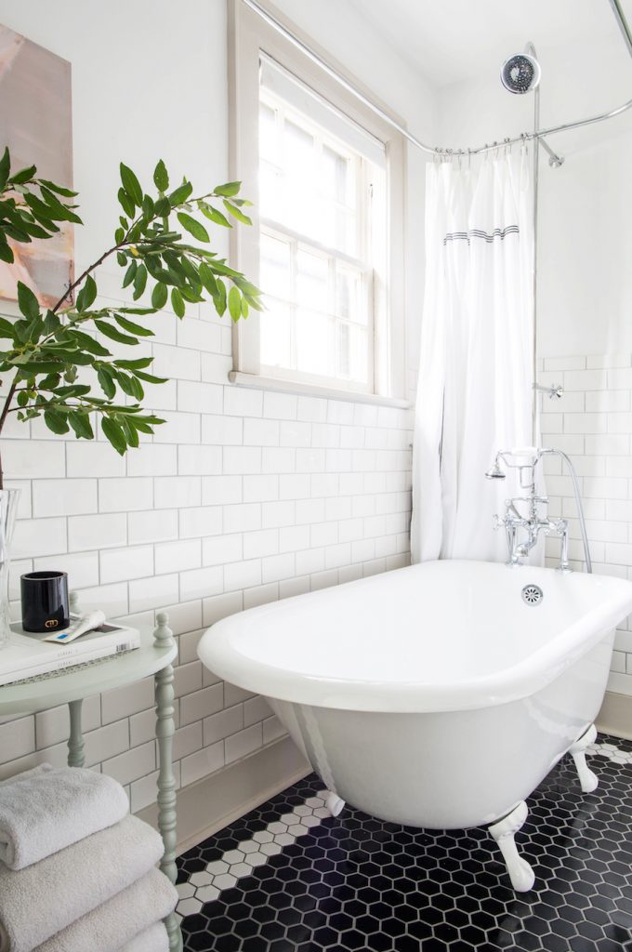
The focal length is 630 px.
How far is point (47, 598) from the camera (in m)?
1.27
